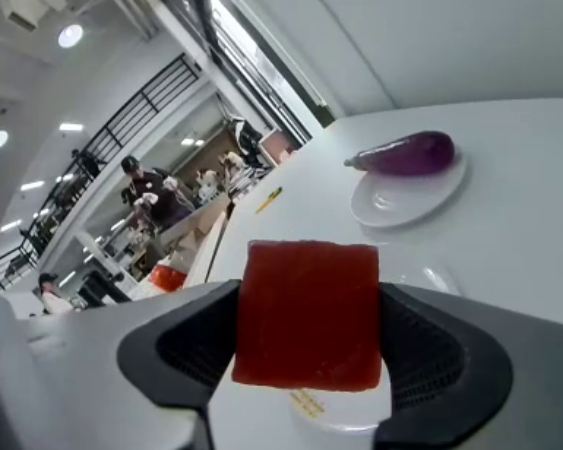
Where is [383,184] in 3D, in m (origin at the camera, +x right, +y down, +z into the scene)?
(0.135, -0.050, 0.267)

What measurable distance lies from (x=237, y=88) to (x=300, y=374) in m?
4.61

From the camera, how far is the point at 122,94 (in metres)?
4.25

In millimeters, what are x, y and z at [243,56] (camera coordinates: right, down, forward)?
(-518, -1991, 2165)

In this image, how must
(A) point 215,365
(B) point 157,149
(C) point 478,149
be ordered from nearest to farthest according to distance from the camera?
(A) point 215,365, (C) point 478,149, (B) point 157,149

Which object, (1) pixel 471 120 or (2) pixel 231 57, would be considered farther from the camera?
(2) pixel 231 57

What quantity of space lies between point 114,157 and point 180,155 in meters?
1.66

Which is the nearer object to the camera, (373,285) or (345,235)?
(373,285)

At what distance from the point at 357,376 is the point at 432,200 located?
6.97 inches

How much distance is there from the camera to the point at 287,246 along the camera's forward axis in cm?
9.3

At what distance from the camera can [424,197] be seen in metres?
0.20

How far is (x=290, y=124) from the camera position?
9.287 ft

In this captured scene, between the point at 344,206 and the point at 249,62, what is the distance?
2.68 m

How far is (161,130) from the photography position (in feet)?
15.44

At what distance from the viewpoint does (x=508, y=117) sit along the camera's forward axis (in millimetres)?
159

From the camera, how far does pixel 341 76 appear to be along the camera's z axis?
0.66 m

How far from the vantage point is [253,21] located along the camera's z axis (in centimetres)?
136.6

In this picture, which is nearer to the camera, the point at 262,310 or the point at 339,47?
the point at 262,310

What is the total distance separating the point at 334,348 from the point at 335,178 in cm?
37.0

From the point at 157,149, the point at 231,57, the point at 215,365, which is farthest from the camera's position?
the point at 157,149

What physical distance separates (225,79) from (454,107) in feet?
14.70

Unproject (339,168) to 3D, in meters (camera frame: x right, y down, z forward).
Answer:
(0.120, -0.115, 0.433)

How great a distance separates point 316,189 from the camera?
1.454 feet
